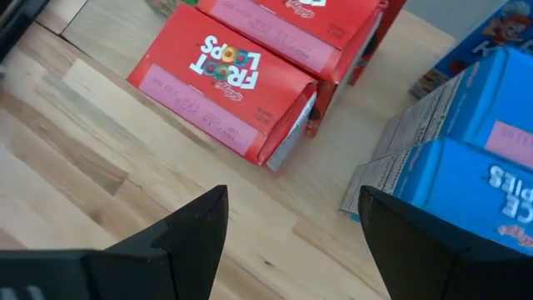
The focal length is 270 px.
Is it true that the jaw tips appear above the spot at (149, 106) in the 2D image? No.
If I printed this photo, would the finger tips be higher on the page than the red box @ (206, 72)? No.
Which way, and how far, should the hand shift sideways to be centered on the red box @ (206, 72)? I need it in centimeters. Left 3.6 centimeters.
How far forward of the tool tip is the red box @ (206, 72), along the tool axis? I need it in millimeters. 15 millimeters.
